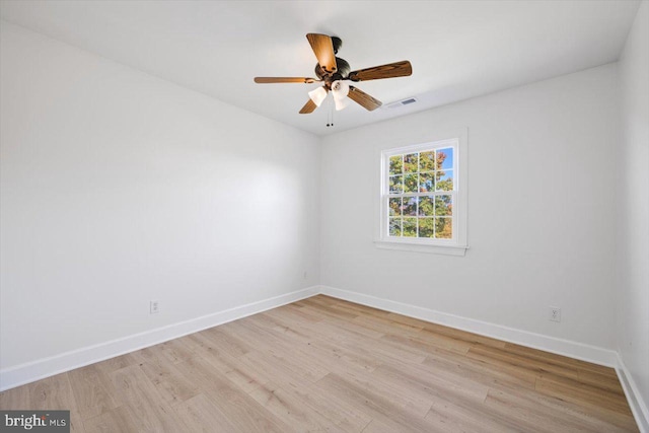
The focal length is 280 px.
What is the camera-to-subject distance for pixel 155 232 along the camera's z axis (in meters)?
2.74

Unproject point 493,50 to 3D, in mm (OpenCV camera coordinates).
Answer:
(1359, -1339, 2230)

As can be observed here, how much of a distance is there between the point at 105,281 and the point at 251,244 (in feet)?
5.06

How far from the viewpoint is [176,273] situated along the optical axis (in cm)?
290

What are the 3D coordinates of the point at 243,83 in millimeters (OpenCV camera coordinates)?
(-825, -1359, 2834)

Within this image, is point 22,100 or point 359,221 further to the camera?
point 359,221

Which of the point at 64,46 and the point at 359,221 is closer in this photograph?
the point at 64,46

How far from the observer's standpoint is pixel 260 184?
3709mm

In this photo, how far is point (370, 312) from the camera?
3.64 meters

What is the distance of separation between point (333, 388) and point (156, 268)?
202 centimetres

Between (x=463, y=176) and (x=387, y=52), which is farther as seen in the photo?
(x=463, y=176)

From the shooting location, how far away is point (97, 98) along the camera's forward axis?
7.84 feet

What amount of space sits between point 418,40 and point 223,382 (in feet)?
9.85

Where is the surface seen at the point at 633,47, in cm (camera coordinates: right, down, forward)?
(213, -117, 192)

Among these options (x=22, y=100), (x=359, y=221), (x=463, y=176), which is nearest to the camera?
(x=22, y=100)

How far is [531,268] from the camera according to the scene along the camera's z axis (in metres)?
2.71

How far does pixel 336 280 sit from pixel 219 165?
2400 mm

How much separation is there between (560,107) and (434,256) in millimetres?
1885

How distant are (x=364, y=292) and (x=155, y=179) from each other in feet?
9.71

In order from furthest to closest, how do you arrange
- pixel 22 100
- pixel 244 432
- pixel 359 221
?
pixel 359 221 → pixel 22 100 → pixel 244 432

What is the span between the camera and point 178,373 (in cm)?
220

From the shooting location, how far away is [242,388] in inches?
79.4

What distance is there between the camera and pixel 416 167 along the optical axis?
3635mm
